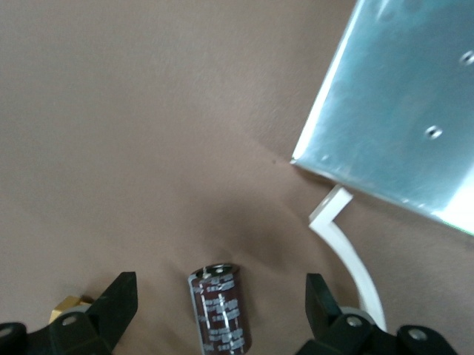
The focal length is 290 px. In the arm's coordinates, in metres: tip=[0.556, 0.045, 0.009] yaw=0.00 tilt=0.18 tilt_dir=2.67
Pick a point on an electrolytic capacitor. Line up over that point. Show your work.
Electrolytic capacitor: pixel (219, 308)
Where the gripper would land: (221, 289)
Gap right in the picture ≈ -0.001 m
Gap up in the picture ≈ -0.010 m
Picture right, in the arm's axes = (cos(yaw), sin(yaw)) = (cos(0.00), sin(0.00)) = (1.000, 0.000)
Picture up, in the arm's axes = (-sin(yaw), cos(yaw)) = (0.000, 1.000)
Move = gap right × picture right + gap up × picture up = -0.001 × (1.000, 0.000) + (-0.010) × (0.000, 1.000) = (-0.001, -0.010) m
New position = tip + move = (0.556, 0.045) + (-0.001, -0.010) = (0.555, 0.035) m
Distance to move = √((-0.001)² + (-0.010)²) = 0.010 m
Lined up to begin with (within 0.02 m)? 0.010 < 0.02, so yes
